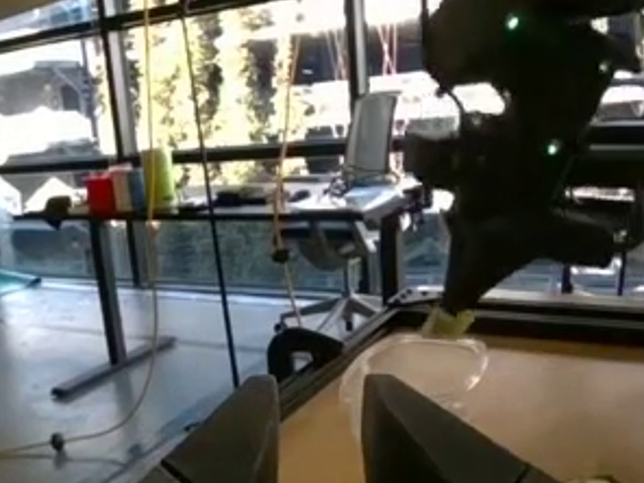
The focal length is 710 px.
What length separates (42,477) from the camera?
2059mm

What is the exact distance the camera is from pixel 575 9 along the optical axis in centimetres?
48.3

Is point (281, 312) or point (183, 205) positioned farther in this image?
point (281, 312)

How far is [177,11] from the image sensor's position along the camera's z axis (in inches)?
140.37

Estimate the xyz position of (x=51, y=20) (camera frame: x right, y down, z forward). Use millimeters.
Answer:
(-1525, -1240, 3861)

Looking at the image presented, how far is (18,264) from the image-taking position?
431.9cm

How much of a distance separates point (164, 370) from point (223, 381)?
0.315 metres

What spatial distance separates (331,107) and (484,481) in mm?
3354

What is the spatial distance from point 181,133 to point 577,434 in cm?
334.9

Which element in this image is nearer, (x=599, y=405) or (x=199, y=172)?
(x=599, y=405)

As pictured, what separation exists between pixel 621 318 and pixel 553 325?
0.067m

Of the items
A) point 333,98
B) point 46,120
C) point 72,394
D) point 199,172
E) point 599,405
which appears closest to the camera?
point 599,405

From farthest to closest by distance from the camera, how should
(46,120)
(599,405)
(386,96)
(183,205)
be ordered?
(46,120), (386,96), (183,205), (599,405)

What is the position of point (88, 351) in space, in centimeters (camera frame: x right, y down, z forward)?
(-109.8, 51.4, 316.8)

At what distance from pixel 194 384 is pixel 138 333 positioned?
2.323ft

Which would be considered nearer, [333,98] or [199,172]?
[333,98]

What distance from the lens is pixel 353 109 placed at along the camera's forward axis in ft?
10.111

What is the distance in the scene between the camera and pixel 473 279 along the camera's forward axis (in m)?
0.516

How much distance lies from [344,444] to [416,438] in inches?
19.12

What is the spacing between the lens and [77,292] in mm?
4203

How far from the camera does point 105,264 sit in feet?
9.347

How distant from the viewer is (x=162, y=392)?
268.6 centimetres

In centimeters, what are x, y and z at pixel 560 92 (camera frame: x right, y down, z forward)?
(14.9, -9.4, 47.5)
